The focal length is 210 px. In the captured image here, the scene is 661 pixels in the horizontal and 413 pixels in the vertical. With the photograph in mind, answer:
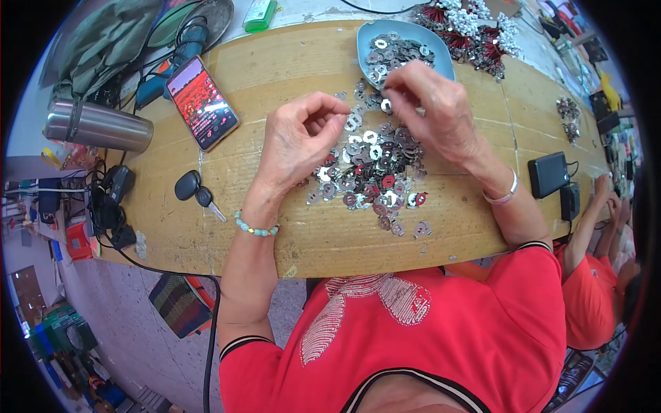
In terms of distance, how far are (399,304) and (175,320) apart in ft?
2.847

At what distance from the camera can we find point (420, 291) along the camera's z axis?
227 millimetres

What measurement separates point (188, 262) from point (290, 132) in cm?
27.9

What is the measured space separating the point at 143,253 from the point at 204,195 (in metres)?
0.223

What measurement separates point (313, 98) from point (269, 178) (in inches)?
3.60

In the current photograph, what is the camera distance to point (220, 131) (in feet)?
0.847

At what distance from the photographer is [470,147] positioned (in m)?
0.167

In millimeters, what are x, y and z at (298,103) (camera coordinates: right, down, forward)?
(-28, -106, 180)

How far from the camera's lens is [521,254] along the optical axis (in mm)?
194

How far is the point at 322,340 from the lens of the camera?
0.212 meters

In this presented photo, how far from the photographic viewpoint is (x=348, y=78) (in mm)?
251

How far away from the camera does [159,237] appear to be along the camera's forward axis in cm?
29.7

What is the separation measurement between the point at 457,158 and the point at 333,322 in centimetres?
23.7

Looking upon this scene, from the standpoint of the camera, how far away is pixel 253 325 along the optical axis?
0.877 ft

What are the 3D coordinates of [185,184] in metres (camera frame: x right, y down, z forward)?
(-0.221, -0.049, 0.275)

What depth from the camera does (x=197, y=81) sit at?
0.226m

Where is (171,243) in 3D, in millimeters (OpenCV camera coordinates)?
(-274, 50, 298)

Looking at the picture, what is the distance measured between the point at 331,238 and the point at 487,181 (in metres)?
0.209
